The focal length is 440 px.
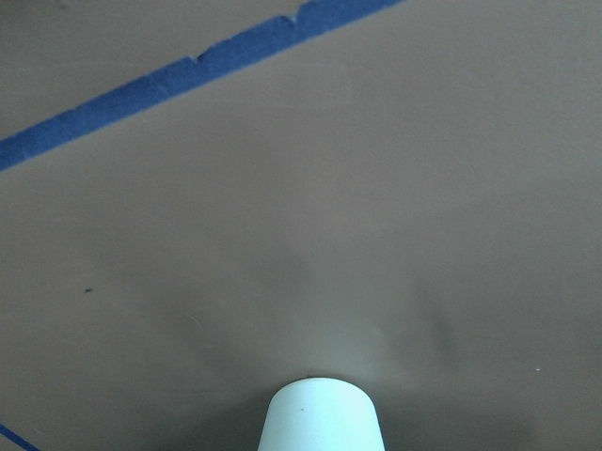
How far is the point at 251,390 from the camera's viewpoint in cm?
23.5

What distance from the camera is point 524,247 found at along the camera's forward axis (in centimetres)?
17.2

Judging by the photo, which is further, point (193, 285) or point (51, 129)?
point (193, 285)

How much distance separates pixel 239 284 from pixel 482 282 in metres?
0.10

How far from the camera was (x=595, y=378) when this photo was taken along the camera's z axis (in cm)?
21.7

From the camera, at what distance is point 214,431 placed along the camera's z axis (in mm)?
263

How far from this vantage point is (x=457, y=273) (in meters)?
0.18

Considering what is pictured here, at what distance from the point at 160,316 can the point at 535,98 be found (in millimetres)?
174

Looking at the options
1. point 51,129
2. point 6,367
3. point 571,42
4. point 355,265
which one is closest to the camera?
point 571,42

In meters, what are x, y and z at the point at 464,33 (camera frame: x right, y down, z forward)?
(0.047, -0.057, 0.127)

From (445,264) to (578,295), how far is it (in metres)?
0.06

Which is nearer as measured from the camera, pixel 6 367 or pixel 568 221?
pixel 568 221

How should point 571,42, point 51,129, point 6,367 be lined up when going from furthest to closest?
point 6,367 > point 51,129 > point 571,42

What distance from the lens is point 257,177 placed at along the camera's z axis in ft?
0.52

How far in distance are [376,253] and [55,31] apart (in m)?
0.13

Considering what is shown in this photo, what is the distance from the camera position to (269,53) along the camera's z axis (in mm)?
133

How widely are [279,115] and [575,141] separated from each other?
99 millimetres

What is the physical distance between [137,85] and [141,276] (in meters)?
0.09

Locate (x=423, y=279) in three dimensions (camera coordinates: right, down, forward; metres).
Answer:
(0.051, 0.022, 0.183)

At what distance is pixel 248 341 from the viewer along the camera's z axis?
0.21 m

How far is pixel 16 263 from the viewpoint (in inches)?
7.39

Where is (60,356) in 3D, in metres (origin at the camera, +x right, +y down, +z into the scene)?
(-0.124, 0.066, 0.225)
